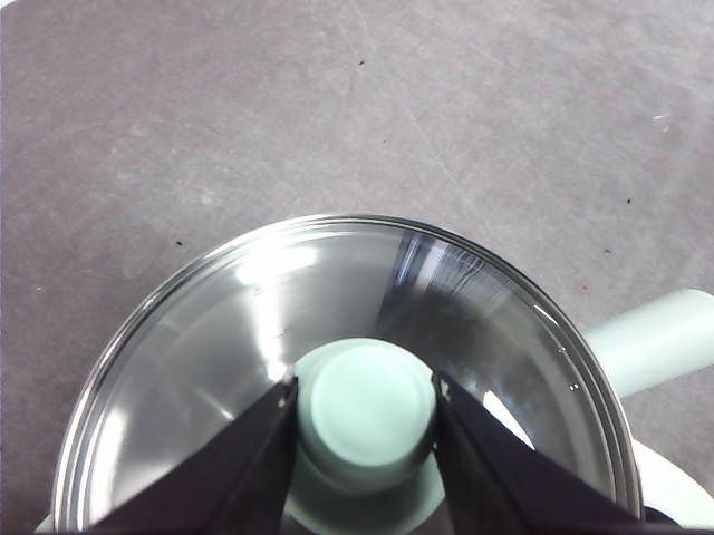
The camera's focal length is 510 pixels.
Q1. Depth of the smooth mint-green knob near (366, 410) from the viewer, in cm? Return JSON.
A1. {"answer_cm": 10.7}

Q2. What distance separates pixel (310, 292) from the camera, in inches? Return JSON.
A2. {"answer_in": 6.9}

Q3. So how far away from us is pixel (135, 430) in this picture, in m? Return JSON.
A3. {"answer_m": 0.150}

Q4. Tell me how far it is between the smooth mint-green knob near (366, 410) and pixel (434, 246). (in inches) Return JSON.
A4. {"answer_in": 3.3}

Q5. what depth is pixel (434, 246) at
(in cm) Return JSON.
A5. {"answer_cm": 17.9}

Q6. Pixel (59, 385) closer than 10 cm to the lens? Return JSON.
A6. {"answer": false}

